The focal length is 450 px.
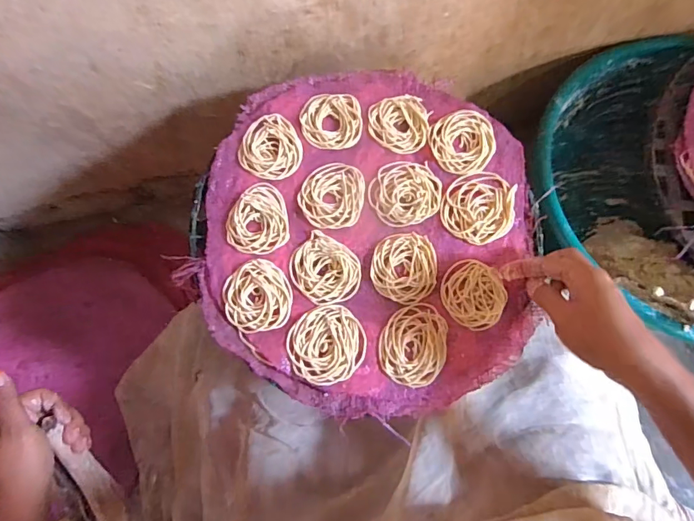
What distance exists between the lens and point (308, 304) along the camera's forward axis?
1.423ft

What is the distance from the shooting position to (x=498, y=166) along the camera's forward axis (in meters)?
0.480

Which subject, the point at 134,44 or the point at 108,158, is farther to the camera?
the point at 108,158

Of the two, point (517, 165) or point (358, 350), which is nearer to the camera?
point (358, 350)

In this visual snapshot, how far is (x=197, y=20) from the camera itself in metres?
0.468

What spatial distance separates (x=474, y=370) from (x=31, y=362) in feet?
2.172

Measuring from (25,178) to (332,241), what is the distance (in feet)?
1.587

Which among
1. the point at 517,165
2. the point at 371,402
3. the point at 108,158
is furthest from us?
the point at 108,158

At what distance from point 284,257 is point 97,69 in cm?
30.1

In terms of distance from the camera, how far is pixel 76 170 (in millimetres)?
636

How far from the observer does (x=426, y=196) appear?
0.468m

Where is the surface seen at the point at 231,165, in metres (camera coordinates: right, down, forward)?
(-0.123, -0.102, 0.478)

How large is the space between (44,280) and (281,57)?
52.9cm

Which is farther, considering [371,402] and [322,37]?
[322,37]

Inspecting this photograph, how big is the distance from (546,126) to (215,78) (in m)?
0.434

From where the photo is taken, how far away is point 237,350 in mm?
419

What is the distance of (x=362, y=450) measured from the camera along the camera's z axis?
49.5 centimetres

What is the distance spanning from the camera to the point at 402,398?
41.0cm

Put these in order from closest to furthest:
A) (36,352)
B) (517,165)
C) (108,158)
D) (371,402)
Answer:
(371,402) → (517,165) → (108,158) → (36,352)

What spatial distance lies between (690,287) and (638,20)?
0.376 m

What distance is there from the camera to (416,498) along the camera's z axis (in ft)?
1.289

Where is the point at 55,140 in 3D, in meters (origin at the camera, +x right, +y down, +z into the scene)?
(-0.376, -0.155, 0.579)

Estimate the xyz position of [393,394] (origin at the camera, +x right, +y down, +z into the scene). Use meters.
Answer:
(0.042, 0.123, 0.410)
